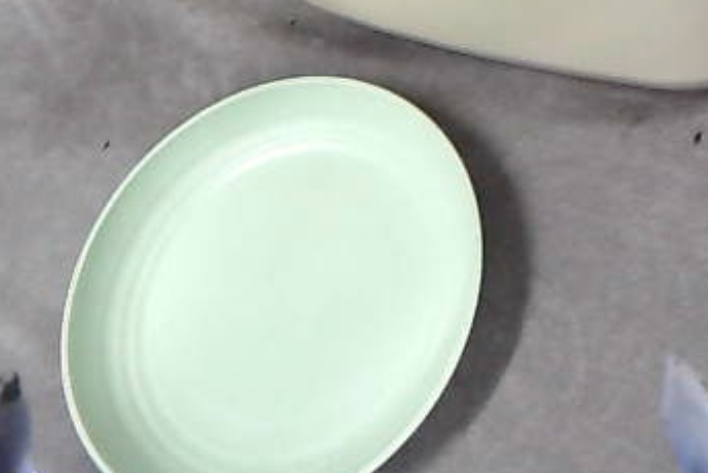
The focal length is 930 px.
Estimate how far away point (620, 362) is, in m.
0.336
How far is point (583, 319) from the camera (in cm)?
34.8
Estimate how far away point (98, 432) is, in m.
0.392
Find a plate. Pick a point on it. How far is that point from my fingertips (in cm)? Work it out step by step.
Where the fingertips would meet: at (356, 399), depth ≈ 13.4 cm
Plate: at (273, 296), depth ≈ 40.3 cm
Ahead = object depth - fingertip depth = 40.3 - 13.4 = 26.9 cm
Right of the fingertips ≈ -3.6 cm
Down from the fingertips ≈ 0.7 cm
Distance = sqrt(ahead^2 + right^2 + down^2) = sqrt(26.9^2 + (-3.6)^2 + 0.7^2) = 27.1 cm
